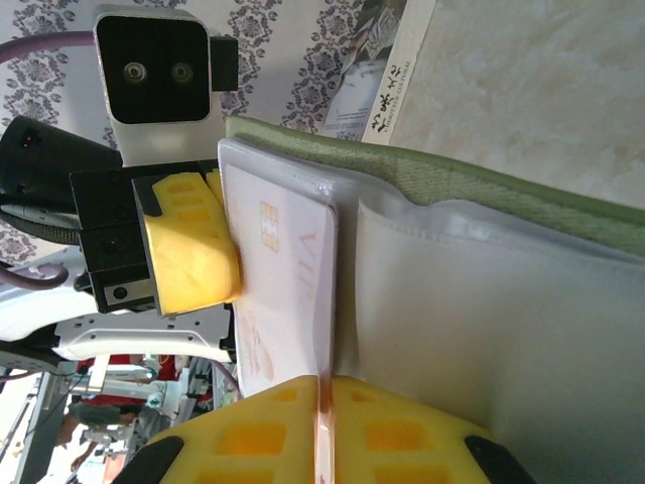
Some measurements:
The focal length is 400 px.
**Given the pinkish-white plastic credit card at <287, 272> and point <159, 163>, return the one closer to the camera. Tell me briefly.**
The pinkish-white plastic credit card at <287, 272> is closer to the camera.

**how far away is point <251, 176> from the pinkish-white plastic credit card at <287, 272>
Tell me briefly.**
Roughly 27 mm.

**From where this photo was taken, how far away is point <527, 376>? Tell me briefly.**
64 mm.

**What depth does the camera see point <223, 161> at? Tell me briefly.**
The depth is 115 mm.

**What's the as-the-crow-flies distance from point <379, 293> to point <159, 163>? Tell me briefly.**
I get 142 mm.

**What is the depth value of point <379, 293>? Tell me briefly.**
Somewhere near 78 mm.

